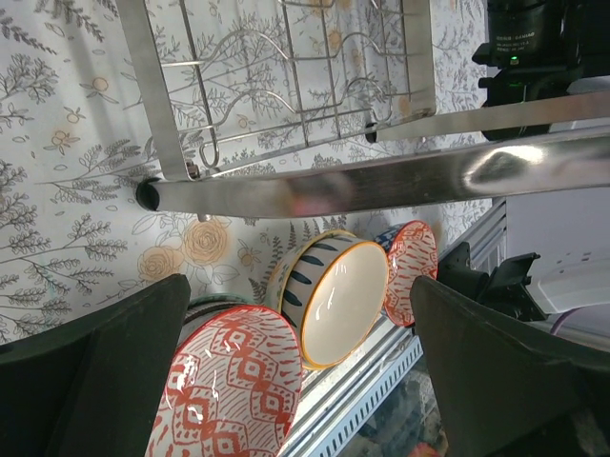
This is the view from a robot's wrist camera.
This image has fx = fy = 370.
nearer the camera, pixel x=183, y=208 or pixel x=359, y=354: pixel x=183, y=208
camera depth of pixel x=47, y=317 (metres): 0.220
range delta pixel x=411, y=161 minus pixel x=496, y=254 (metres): -0.637
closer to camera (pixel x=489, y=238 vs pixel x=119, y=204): pixel x=119, y=204
